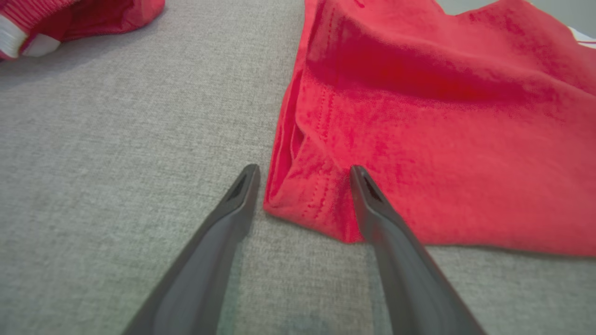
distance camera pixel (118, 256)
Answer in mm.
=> 81
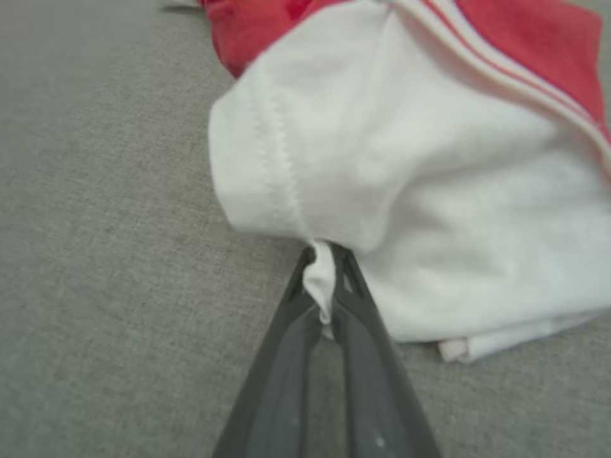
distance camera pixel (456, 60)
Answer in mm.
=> 72
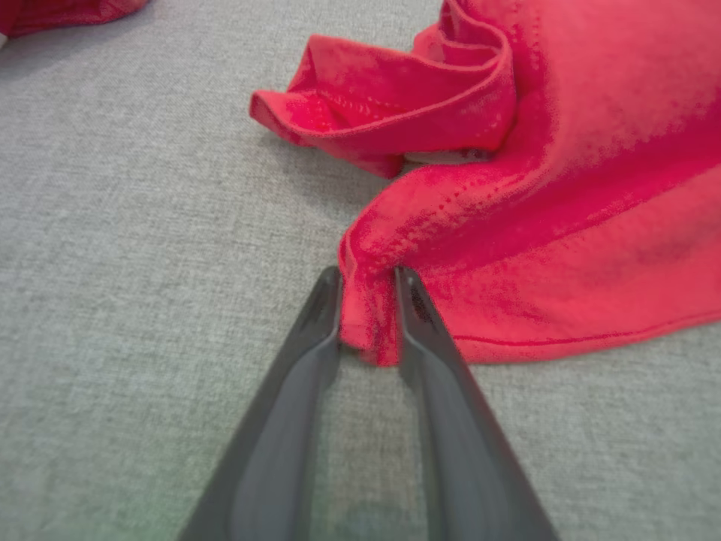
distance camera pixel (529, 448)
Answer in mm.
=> 86
